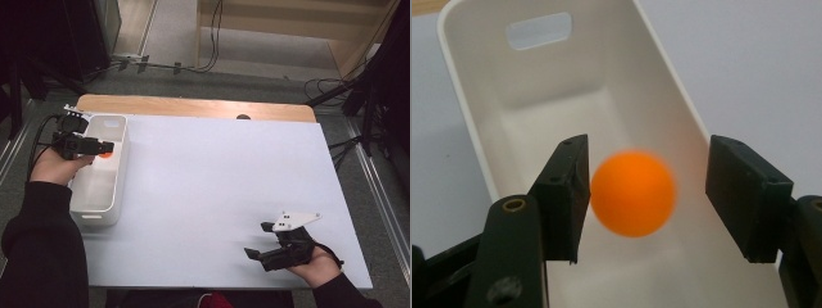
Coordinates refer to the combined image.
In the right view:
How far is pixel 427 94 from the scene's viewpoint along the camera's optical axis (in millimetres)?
233

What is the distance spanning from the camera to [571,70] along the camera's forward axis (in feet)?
0.736

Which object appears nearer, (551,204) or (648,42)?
(551,204)

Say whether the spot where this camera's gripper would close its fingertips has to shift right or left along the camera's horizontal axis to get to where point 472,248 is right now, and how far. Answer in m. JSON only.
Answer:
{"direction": "left", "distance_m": 0.047}

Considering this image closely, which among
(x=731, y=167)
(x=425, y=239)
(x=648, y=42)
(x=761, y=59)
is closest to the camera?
(x=731, y=167)

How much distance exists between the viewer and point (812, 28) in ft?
0.968

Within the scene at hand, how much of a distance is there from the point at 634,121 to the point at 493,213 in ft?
0.542

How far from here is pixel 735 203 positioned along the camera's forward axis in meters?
0.087

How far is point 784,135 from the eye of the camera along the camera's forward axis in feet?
0.812

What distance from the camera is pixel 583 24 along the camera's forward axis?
195 millimetres

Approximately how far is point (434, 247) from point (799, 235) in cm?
22.2

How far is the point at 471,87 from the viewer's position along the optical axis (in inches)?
6.89

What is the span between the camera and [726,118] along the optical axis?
0.813 feet

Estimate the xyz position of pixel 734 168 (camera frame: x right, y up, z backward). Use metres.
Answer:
(0.037, -0.005, -0.088)

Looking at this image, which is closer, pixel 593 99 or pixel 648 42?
pixel 648 42

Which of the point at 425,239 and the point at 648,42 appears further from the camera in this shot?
the point at 425,239

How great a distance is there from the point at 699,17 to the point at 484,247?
0.987 feet

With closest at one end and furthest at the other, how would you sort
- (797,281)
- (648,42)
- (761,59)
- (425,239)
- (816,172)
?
1. (797,281)
2. (648,42)
3. (425,239)
4. (816,172)
5. (761,59)

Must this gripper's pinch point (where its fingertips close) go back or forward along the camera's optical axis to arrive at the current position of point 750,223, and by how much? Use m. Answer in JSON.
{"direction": "back", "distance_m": 0.033}

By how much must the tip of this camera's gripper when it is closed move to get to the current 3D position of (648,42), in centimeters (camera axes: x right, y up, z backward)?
(0.8, 7.0, -5.9)

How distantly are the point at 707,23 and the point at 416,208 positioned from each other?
0.306m

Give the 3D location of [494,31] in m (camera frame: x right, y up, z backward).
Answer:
(-0.078, 0.078, -0.177)

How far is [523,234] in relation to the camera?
0.061 metres

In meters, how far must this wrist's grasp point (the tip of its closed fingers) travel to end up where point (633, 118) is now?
0.115

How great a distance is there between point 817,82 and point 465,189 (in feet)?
1.099

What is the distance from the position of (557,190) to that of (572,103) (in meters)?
0.176

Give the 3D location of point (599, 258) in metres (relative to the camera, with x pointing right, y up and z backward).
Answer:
(-0.013, -0.077, -0.205)
